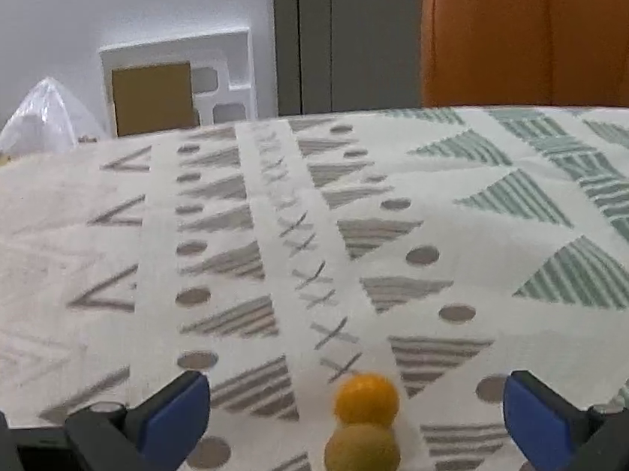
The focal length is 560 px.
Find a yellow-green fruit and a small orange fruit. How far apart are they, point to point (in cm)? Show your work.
Yellow-green fruit: at (361, 456), depth ~ 19.1 cm
Small orange fruit: at (365, 399), depth ~ 21.1 cm
Gap across the image ~ 1.6 cm
Depth gap = 21.1 - 19.1 = 2.0 cm
Total distance = sqrt(gap across the image**2 + depth gap**2) = sqrt(1.6**2 + 2.0**2) = 2.6 cm
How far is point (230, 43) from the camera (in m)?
1.55
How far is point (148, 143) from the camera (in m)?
0.45
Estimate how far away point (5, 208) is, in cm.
36.6
